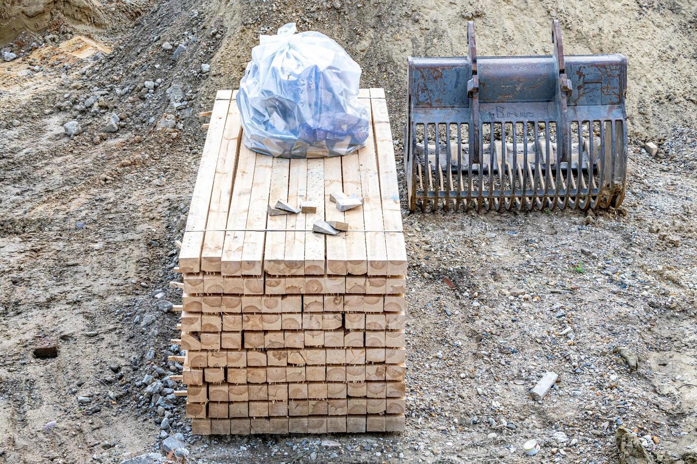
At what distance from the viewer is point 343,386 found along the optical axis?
465cm

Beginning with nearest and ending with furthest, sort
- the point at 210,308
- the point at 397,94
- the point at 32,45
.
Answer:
the point at 210,308 → the point at 397,94 → the point at 32,45

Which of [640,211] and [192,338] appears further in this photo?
[640,211]

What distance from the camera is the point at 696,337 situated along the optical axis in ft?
19.3

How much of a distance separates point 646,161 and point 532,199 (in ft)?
6.79

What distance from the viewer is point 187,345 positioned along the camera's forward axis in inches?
176

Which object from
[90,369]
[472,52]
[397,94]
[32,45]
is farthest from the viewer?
[32,45]

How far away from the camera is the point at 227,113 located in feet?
20.3

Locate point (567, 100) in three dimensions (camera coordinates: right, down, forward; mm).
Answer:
(2226, -1336, 7379)

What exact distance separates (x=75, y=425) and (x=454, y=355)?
287 cm

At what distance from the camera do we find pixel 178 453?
4637 mm

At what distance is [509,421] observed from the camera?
5133 millimetres

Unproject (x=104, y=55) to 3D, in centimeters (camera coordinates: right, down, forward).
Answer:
(-392, -283, 1166)

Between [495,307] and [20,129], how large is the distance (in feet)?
22.8

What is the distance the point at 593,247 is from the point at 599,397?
2232 mm

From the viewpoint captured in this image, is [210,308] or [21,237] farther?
[21,237]

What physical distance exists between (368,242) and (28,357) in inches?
123

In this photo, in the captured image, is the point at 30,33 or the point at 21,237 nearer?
the point at 21,237

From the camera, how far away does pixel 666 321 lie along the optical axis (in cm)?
611

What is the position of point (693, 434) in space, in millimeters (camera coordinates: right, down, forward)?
(2297, 1353, 4840)

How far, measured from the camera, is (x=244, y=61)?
388 inches

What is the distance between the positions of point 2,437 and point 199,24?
743 centimetres

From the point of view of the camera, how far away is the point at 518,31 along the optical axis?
32.8ft
